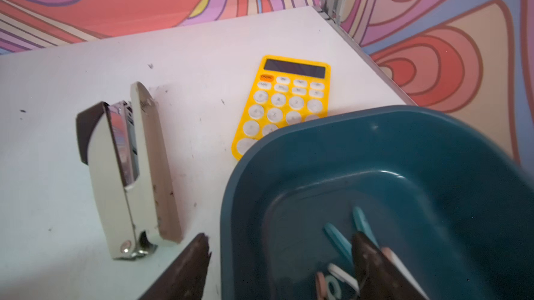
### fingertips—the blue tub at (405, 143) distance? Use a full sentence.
The separation between the fingertips and the blue tub at (405, 143) measures 4.8 in.

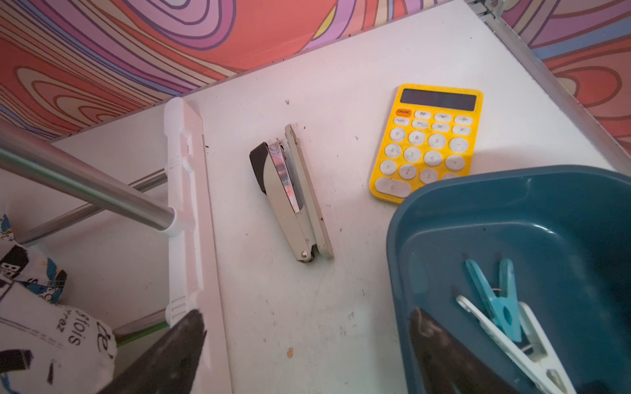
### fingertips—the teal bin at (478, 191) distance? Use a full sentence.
The separation between the fingertips and the teal bin at (478, 191) measures 6.3 in.

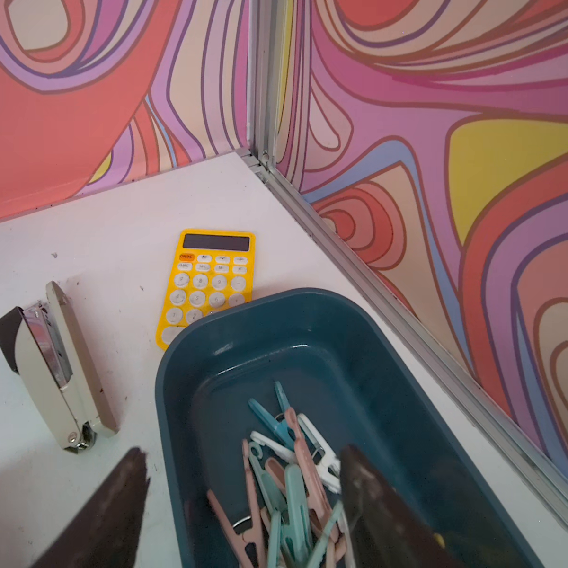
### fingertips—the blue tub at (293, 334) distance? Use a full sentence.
The separation between the fingertips and the blue tub at (293, 334) measures 7.7 in.

